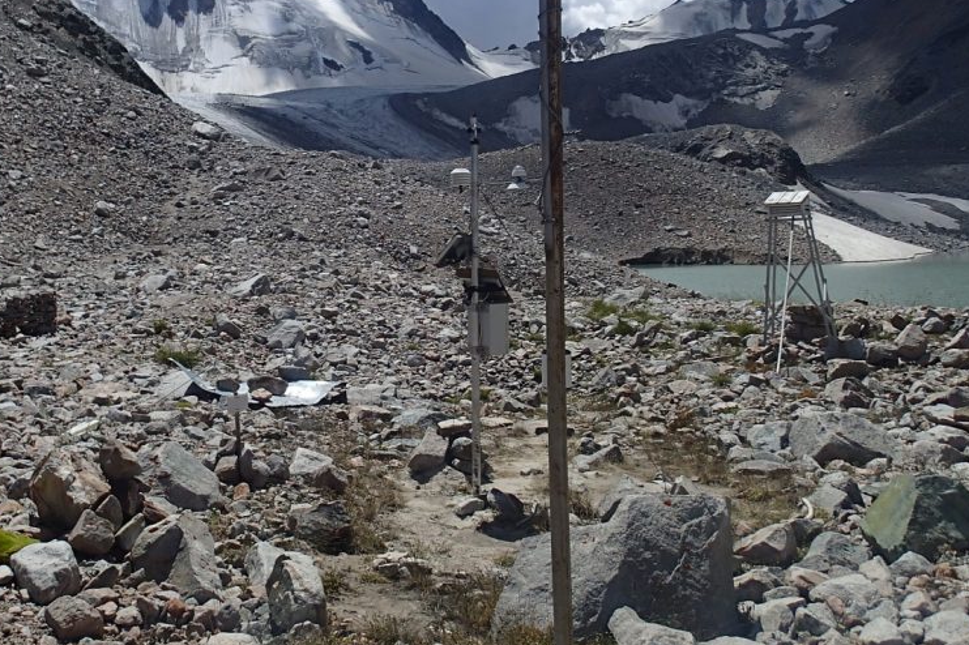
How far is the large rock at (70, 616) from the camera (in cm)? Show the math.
Opposite edges: (44, 619), (103, 619)
Actual size ≈ 32.3 cm
Size in pixels = 103 - 44 = 59 px
Focal length ≈ 930 px
Depth = focal length · actual size / size in pixels = 930 · 32.3 / 59 = 509.1 cm
